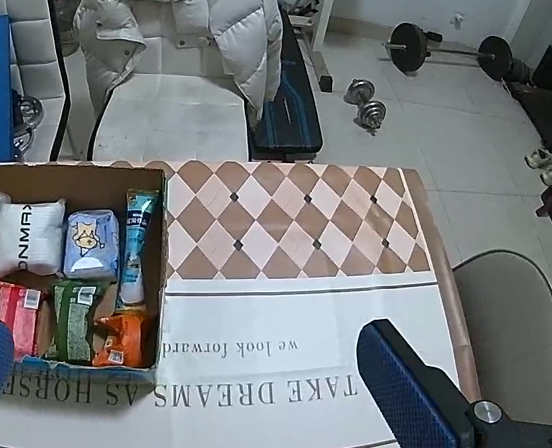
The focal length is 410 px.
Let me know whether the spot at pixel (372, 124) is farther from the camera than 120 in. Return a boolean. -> false
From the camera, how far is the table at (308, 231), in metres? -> ~0.630 m
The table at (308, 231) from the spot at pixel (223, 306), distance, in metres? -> ~0.178 m
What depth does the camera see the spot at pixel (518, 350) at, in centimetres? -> ~52.2 cm
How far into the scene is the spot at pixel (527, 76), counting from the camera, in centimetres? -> ~242.4 cm
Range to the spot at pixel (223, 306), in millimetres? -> ~540 mm
